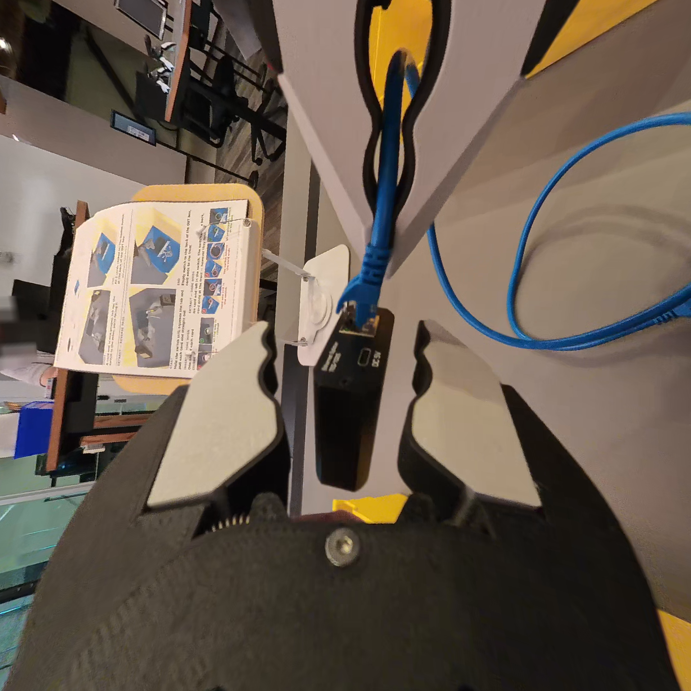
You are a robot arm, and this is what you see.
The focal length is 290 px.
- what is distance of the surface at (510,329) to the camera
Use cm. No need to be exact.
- Approximately 30 centimetres
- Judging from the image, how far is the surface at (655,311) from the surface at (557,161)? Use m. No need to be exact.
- Approximately 0.18 metres
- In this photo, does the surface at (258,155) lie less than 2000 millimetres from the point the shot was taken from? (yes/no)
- No
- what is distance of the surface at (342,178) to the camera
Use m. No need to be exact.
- Approximately 0.09 metres
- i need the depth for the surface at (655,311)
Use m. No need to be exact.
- Approximately 0.19 metres
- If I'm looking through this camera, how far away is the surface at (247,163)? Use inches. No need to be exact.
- Approximately 133 inches
